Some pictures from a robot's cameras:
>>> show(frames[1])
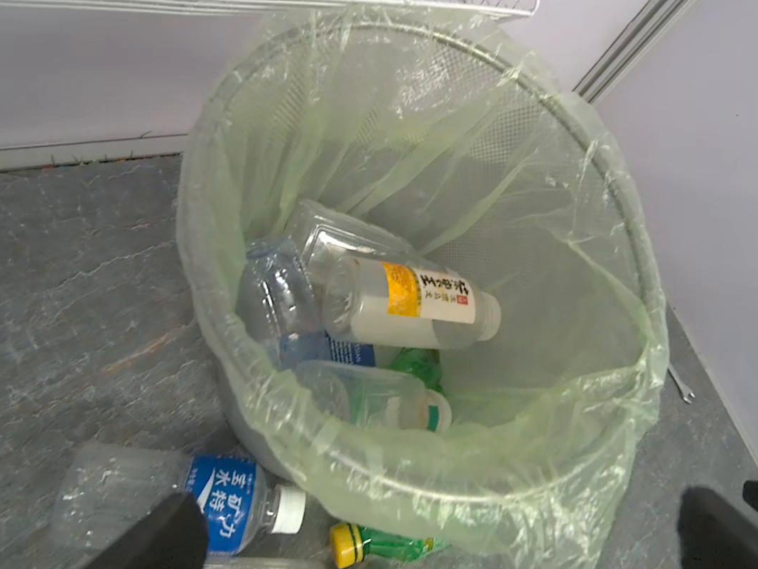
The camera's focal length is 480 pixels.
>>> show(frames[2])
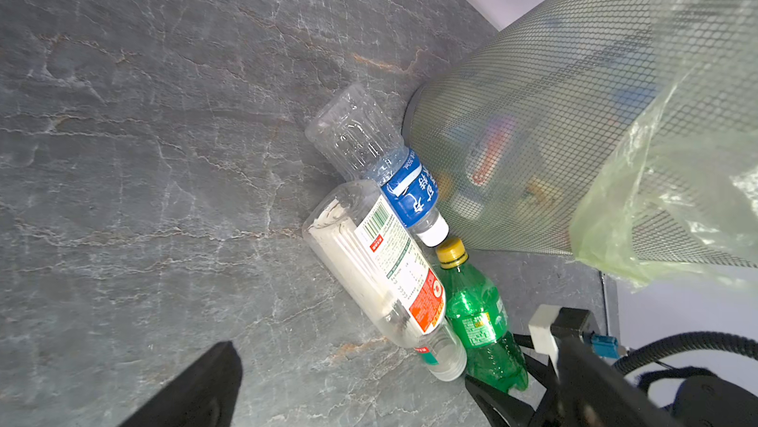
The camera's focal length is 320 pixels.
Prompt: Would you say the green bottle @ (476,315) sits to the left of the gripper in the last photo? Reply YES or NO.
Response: NO

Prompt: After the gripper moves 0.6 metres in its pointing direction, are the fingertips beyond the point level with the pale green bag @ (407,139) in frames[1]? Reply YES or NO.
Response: YES

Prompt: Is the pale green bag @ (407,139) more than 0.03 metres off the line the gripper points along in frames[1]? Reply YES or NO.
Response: NO

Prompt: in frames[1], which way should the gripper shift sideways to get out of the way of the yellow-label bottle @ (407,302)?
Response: right

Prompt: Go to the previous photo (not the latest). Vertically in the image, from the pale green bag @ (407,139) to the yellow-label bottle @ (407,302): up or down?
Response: down

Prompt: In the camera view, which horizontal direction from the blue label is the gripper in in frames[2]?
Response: left

